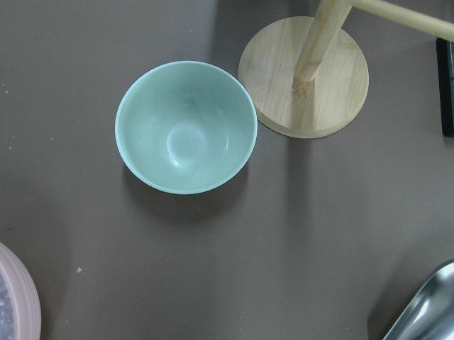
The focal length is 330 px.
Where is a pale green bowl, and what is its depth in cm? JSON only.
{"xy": [186, 120], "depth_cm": 36.3}
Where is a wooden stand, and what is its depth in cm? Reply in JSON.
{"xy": [303, 74], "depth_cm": 35.9}
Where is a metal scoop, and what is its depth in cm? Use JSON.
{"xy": [426, 319], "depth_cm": 30.8}
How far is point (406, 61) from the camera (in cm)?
39.3
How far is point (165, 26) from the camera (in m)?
0.40
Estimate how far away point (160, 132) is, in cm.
35.4
